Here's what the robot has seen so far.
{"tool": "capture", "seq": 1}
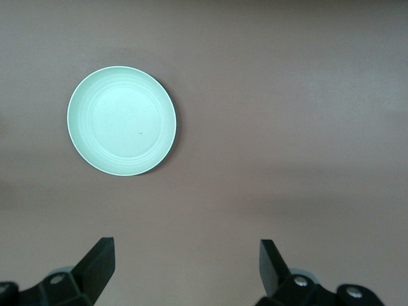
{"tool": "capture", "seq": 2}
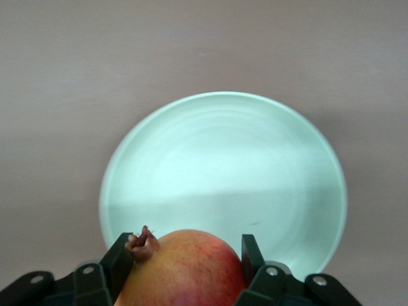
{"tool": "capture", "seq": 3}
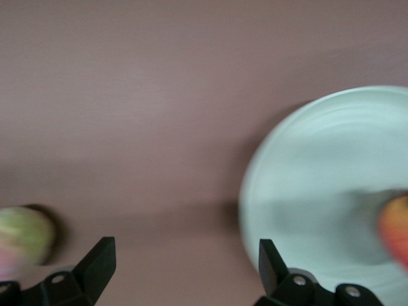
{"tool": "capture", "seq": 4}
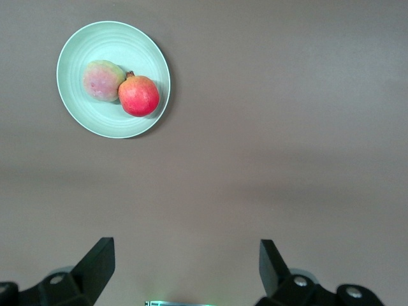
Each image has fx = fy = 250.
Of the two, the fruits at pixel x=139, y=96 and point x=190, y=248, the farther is point x=190, y=248.
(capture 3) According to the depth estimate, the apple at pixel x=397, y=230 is 0.21 meters from the camera.
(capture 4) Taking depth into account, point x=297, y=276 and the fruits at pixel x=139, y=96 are 0.41 meters apart.
